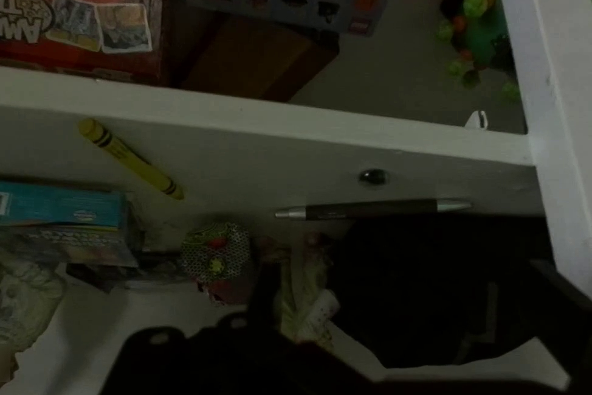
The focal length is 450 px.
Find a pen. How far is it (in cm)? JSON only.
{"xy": [374, 210], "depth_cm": 30.6}
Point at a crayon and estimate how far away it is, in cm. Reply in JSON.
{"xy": [132, 159], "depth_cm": 23.7}
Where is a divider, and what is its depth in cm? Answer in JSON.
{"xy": [573, 158], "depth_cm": 23.3}
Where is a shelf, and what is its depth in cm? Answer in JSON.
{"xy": [268, 161], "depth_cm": 25.4}
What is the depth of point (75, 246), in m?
0.297
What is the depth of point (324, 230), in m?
0.361
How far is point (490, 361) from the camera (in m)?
0.626
